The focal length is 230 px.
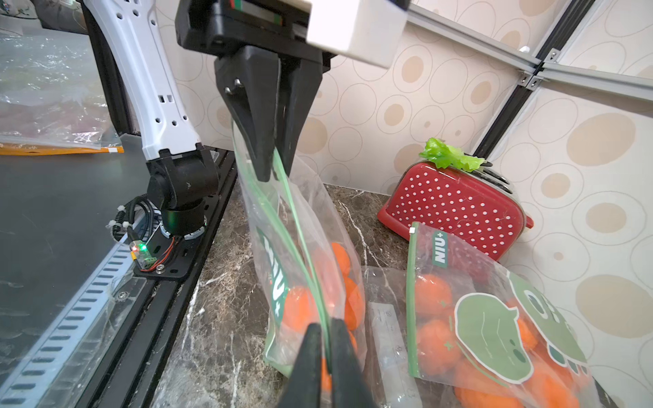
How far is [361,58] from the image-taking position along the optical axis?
0.09m

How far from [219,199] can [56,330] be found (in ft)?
0.94

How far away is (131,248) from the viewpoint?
0.34 meters

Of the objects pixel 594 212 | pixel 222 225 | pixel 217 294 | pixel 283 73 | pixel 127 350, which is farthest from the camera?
pixel 594 212

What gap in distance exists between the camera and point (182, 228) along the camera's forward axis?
0.38m

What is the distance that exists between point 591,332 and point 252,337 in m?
0.66

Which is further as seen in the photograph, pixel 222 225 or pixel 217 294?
pixel 222 225

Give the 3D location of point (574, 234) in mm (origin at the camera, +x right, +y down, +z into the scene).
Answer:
(556, 66, 507)

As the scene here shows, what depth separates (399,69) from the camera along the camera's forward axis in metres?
0.59

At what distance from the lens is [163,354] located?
10.77 inches

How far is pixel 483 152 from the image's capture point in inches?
28.57

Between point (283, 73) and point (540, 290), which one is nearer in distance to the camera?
point (283, 73)

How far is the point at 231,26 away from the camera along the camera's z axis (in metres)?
0.12

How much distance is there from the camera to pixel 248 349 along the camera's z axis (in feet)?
0.99

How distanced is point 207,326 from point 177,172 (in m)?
0.20

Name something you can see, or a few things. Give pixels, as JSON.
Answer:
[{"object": "clear zip-top bag", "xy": [300, 265]}]

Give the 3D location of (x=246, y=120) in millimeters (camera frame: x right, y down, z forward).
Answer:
(-59, -57, 170)

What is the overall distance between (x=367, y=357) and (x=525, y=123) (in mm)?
825
